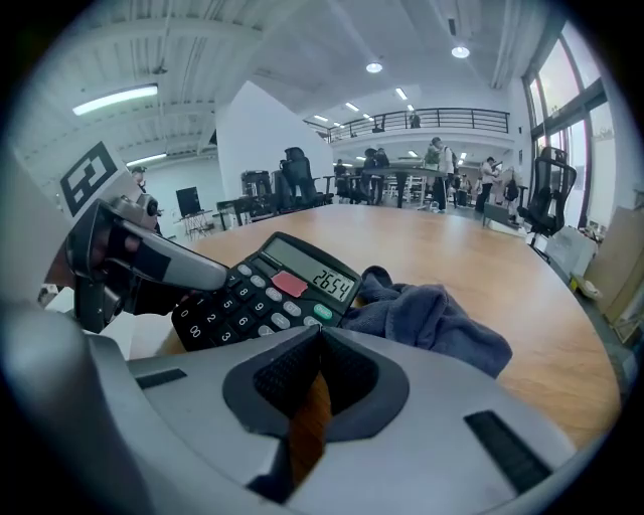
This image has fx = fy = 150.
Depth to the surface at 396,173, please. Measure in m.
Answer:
1.276 m
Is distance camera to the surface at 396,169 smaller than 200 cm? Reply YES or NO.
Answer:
YES
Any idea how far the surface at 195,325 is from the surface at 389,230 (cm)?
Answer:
45.9 cm
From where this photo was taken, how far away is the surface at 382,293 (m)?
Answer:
0.152 m
